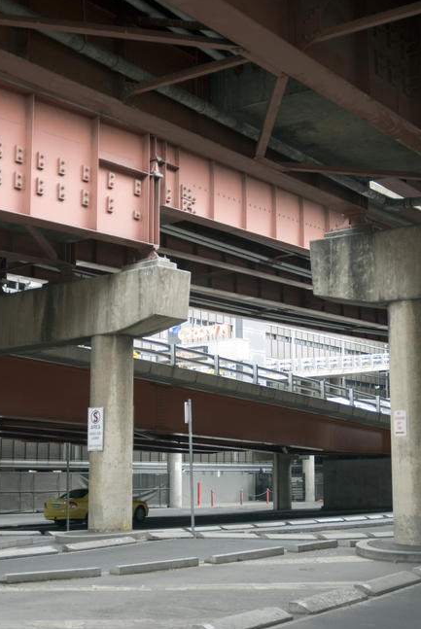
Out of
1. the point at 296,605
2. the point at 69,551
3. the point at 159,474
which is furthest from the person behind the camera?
the point at 159,474

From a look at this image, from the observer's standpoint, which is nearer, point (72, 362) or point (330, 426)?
point (72, 362)

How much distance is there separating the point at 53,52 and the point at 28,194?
7406 millimetres

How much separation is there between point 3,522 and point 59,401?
41.8 feet

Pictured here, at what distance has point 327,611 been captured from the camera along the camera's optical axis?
10.6 meters

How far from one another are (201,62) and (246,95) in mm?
926

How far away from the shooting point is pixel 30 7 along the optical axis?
12284 mm

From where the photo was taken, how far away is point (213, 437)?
1550 inches

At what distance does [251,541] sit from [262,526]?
7.26 metres

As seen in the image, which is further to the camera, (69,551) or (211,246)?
(211,246)

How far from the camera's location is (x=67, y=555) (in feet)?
57.9

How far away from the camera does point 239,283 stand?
35.2 metres

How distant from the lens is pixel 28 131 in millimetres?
19289

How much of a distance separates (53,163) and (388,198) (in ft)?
23.7

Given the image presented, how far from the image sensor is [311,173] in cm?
1729

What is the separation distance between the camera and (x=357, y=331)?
47745mm

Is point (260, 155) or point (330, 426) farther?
point (330, 426)

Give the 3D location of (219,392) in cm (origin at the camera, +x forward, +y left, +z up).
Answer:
(3561, -34, -301)

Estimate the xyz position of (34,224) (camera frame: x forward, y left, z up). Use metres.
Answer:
(20.04, 3.83, 1.97)

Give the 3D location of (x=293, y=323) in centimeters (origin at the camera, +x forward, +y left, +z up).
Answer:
(4561, -410, -43)

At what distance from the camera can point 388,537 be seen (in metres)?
22.2

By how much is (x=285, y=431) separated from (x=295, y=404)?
143 cm

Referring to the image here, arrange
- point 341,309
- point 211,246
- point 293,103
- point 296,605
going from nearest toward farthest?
point 296,605 → point 293,103 → point 211,246 → point 341,309
